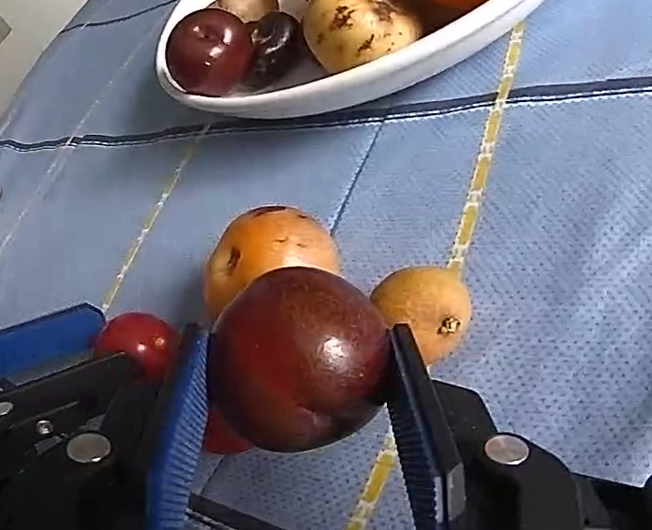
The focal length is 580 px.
**I want to know how far pixel (x=355, y=125) is from the camera. Tell me briefly.**
The z-distance from the camera to pixel (x=355, y=125) is 9.2 in.

**Is pixel (x=323, y=239) further away from the camera than pixel (x=203, y=407)? Return a boolean.**
True

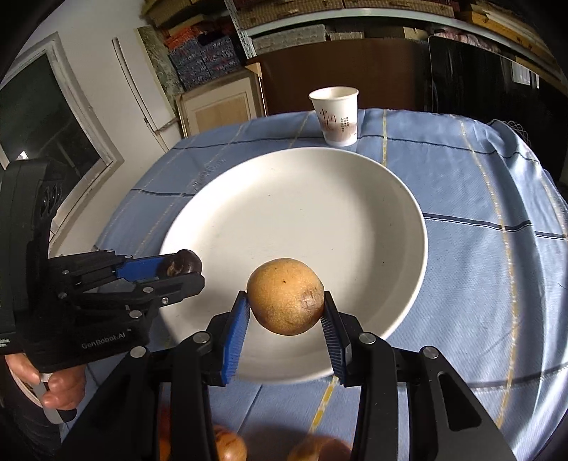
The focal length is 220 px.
**I want to know how far pixel (x=366, y=318) is from the camera. Tell me briefly.**
The z-distance from the camera to pixel (x=366, y=318) is 5.4 in.

**Is pixel (x=238, y=184) further away from the camera than pixel (x=227, y=358)? Return a boolean.**
True

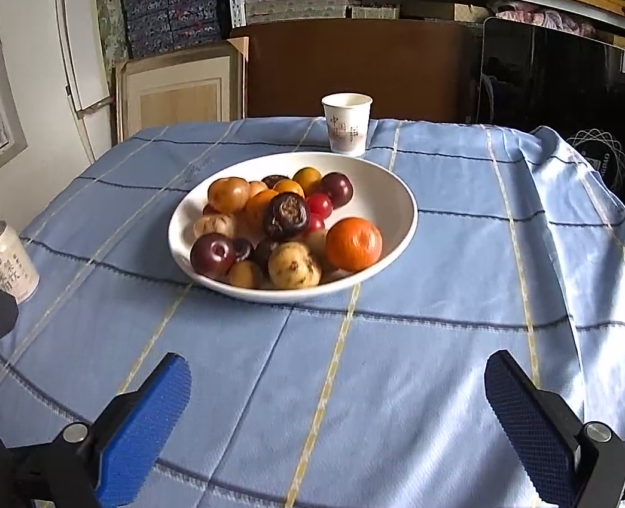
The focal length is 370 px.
**I want to know how far pixel (x=351, y=293) is from the camera. Tell me briefly.**
The z-distance from the camera to pixel (x=351, y=293) is 12.8 in.

**Is pixel (x=147, y=63) further away from the camera than pixel (x=491, y=493)? Return a boolean.**
True

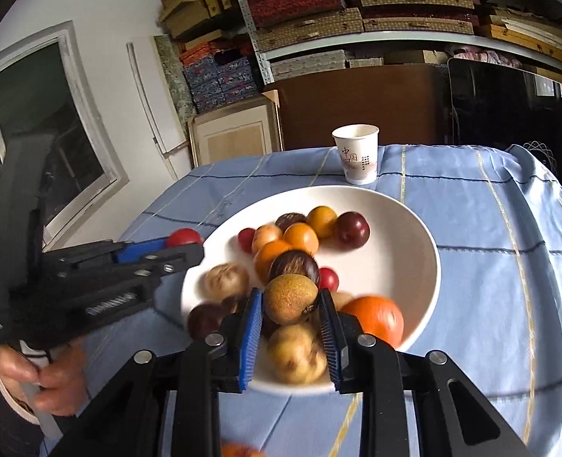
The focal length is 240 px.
**I want to know how far pixel (x=181, y=117) is from the camera. Tell me briefly.**
The z-distance from the camera to pixel (x=181, y=117) is 55.2 in.

**Is pixel (x=163, y=153) further away from the camera than pixel (x=105, y=290)? Return a boolean.**
True

